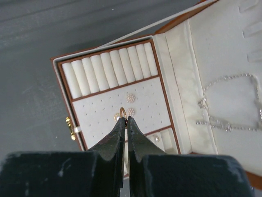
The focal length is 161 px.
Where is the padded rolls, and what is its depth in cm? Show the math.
Position in the image: (107, 68)
Edge pixels: (104, 53), (113, 87)
Apparent span = sqrt((113 - 104)**2 + (87 - 53)**2) = 35 px
Actual span ~ 5.6 cm
Depth = focal length * actual span / apparent span = 161 * 5.6 / 35 = 25.8 cm
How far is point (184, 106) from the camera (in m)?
0.28
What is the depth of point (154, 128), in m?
0.28
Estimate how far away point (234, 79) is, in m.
0.19
